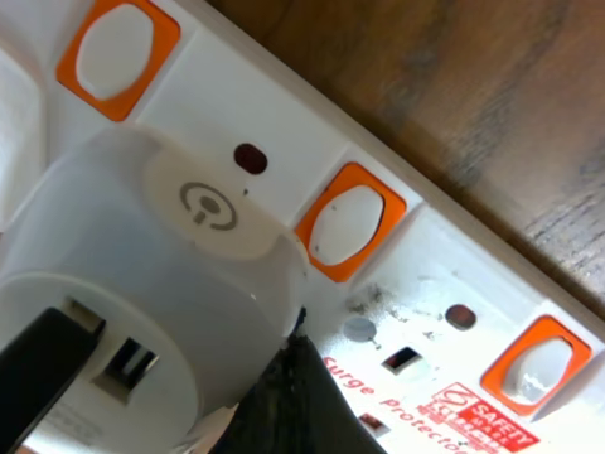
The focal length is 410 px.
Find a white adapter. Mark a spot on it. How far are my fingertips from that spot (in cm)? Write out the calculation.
Where the fingertips would meet: at (271, 375), depth ≈ 9.5 cm
White adapter: at (134, 244), depth ≈ 5.3 cm
Ahead = object depth − fingertip depth = 5.3 − 9.5 = -4.2 cm
Right of the fingertips ≈ -1.8 cm
Down from the fingertips ≈ -3.2 cm
Distance = √(ahead² + right² + down²) = √((-4.2)² + (-1.8)² + (-3.2)²) = 5.6 cm
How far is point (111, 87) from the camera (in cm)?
7.6
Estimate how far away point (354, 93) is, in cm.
9.1
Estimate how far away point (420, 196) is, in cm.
8.2
